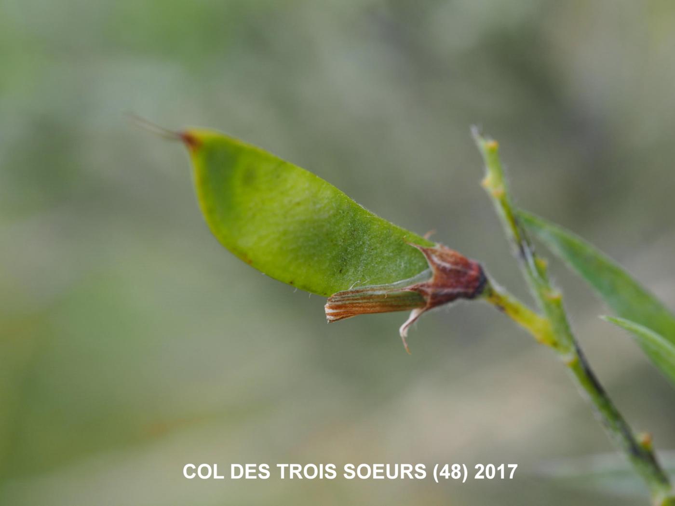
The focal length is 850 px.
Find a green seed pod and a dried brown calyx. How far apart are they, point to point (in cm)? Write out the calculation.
Green seed pod: pixel (320, 234), depth: about 4.2 cm
Dried brown calyx: pixel (414, 289), depth: about 4.3 cm
Gap in the image plane: about 0.6 cm
Depth gap = 4.3 - 4.2 = 0.1 cm
Total distance = sqrt(gap in the image plane^2 + depth gap^2) = sqrt(0.6^2 + 0.1^2) = 0.6 cm
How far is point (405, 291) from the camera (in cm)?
4.4
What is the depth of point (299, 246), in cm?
4.1
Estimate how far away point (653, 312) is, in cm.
5.3
